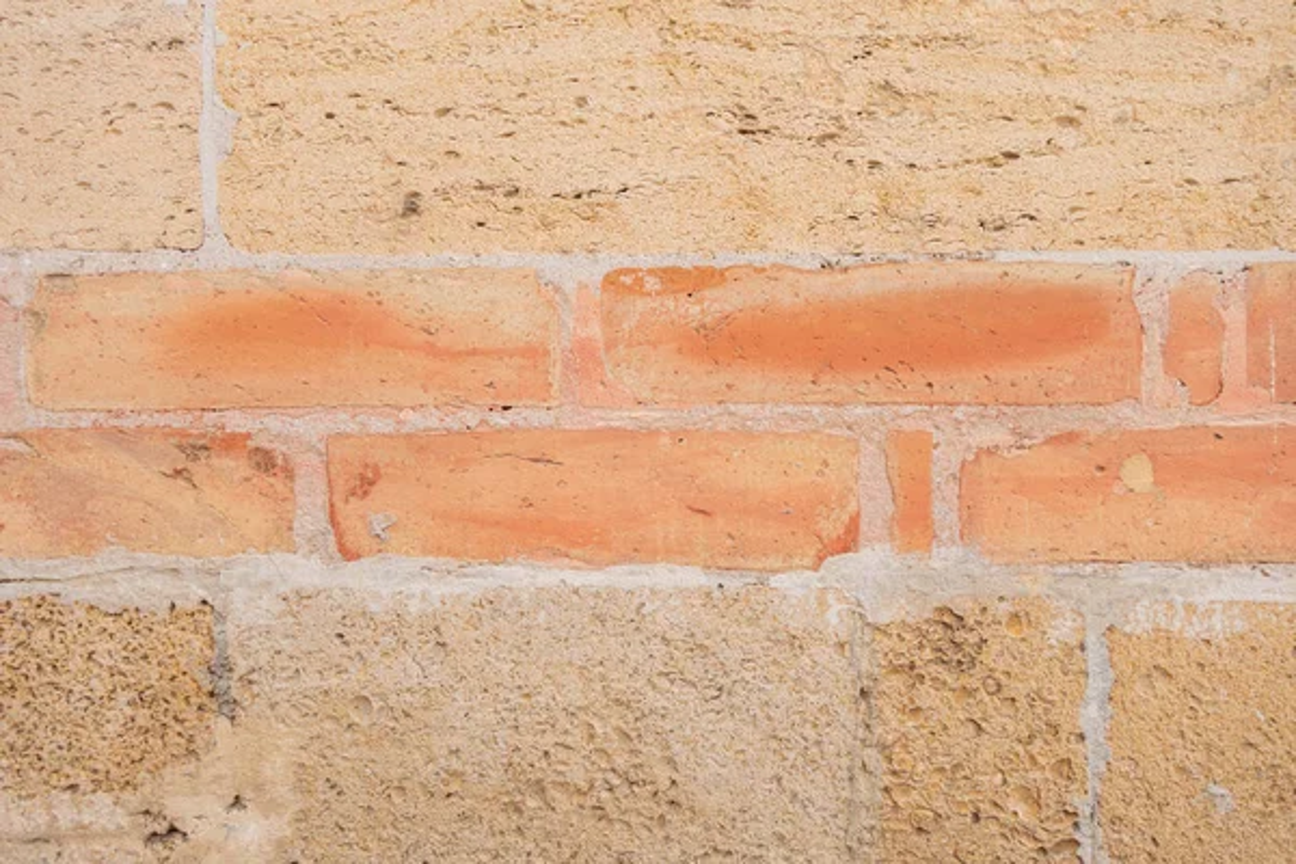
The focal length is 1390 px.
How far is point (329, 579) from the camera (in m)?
0.63
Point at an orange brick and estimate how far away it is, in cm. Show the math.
Location: (875, 333)
Edges: (603, 329), (1139, 338)
Apparent size = sqrt((1139 - 603)**2 + (338 - 329)**2) = 536 px
Physical size ~ 23.5 cm
Distance from the camera = focal length * physical size / apparent size = 1390 * 23.5 / 536 = 60.9 cm
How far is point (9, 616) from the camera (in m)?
0.64
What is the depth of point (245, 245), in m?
0.62
